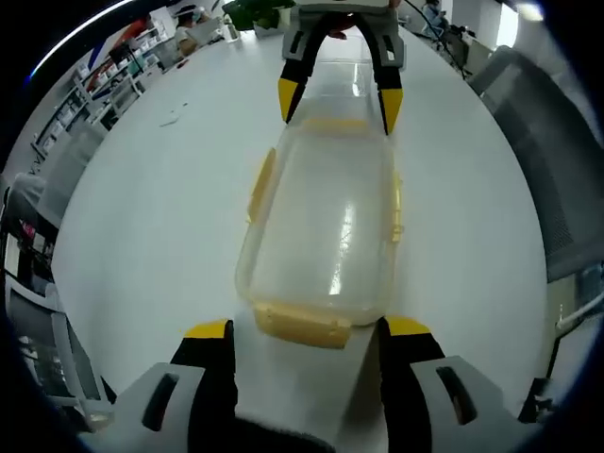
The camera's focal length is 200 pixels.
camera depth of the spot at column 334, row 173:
6.8 in
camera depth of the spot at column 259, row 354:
4.8 in
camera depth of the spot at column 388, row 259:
5.5 in
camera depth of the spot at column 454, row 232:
5.4 in
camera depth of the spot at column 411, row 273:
5.2 in
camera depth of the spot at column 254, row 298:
5.5 in
